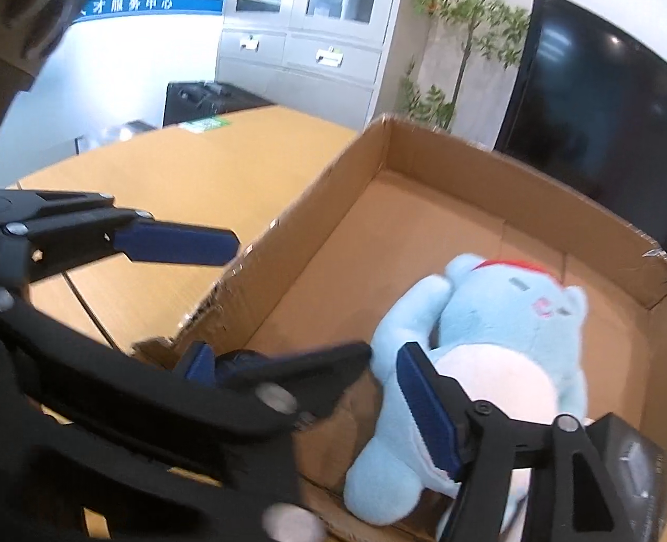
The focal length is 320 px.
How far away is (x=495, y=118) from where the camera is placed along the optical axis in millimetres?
1083

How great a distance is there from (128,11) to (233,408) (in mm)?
1415

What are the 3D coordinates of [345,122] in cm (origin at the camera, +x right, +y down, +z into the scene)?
(5.0, -51.5, 104.4)

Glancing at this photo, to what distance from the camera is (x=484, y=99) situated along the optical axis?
107.0 cm

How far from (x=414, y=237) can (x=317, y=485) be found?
239 mm

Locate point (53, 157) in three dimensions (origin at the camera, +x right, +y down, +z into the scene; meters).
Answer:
(-1.128, -0.446, 0.871)

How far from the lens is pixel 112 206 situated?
11.4 centimetres

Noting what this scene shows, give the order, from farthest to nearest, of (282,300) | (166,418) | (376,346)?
(282,300)
(376,346)
(166,418)

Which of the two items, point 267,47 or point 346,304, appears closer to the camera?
point 346,304

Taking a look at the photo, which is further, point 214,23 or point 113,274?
point 214,23

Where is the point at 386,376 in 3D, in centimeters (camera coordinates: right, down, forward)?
(3.4, 6.6, 19.2)

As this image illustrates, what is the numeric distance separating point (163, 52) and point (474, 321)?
1480mm

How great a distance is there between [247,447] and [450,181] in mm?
357

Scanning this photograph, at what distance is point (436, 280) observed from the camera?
0.720 ft

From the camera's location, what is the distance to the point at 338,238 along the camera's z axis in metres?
0.312

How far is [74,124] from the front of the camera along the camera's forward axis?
2.880 ft

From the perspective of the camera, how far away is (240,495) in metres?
0.039

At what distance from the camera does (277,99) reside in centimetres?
111.6

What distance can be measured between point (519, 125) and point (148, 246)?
3.667ft

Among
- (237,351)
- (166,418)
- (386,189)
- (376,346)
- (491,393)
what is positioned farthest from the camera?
(386,189)

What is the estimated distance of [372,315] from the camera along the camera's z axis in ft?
0.870

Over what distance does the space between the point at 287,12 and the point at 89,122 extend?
91.8 centimetres
